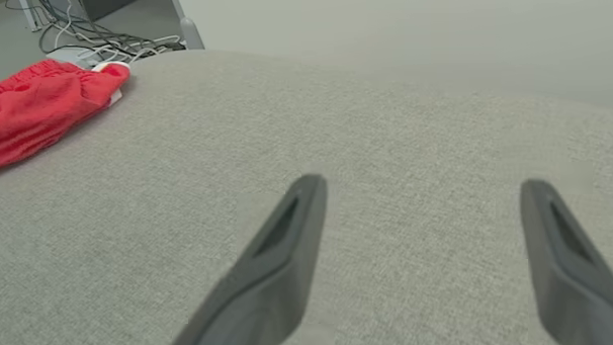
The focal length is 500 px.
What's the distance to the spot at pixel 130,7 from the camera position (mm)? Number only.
2251

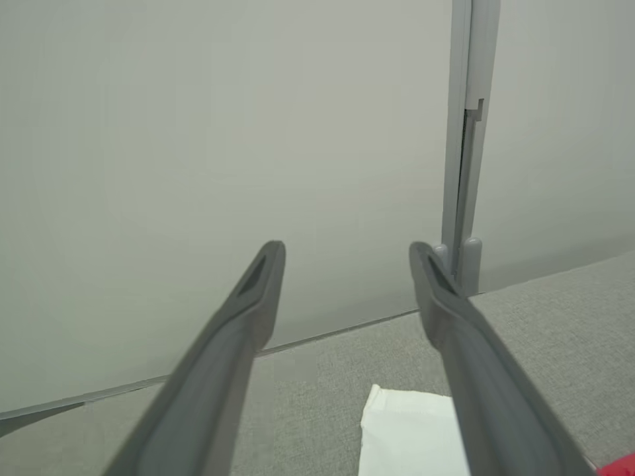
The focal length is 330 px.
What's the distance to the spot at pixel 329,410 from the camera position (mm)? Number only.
260

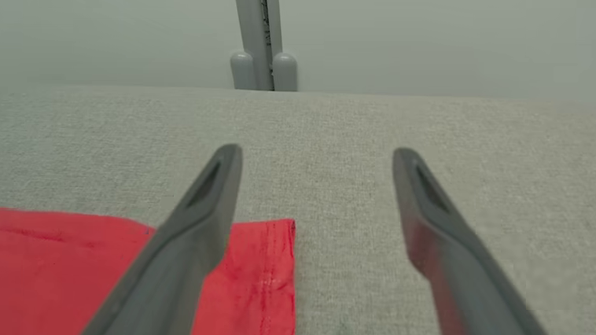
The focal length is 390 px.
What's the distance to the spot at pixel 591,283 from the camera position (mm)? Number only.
198

